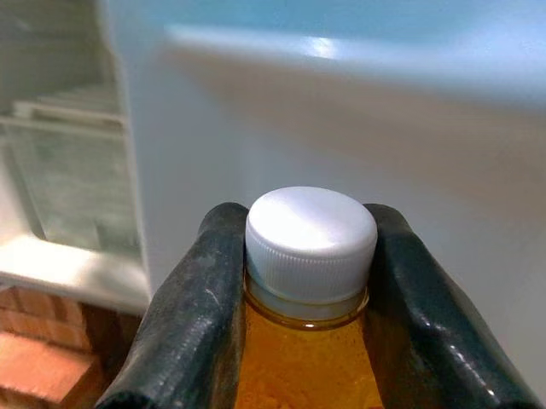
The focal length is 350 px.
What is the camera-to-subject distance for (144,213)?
0.241 meters

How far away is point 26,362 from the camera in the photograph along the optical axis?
604 mm

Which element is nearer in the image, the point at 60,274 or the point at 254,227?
the point at 254,227

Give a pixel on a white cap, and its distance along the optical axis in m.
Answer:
[310,238], 0.066 m

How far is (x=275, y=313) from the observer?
6.9cm

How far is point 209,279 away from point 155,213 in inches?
7.40

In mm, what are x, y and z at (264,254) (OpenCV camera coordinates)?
(-1, 10, 65)

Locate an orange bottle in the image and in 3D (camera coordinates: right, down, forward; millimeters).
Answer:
(307, 374), at (8, 39, 76)

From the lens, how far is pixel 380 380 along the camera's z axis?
70 mm

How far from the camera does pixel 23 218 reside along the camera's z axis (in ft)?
1.939

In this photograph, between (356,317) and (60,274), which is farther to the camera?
(60,274)

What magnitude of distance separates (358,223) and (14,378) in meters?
0.740

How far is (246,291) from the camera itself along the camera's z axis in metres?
0.071

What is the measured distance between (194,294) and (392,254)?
0.038 metres

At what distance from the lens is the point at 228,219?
3.07 inches

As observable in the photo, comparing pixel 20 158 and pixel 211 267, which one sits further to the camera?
pixel 20 158

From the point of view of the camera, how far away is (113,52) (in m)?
0.194

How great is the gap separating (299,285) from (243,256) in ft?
0.046

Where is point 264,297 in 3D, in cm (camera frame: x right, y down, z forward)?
(-0.1, 2.0, 6.9)
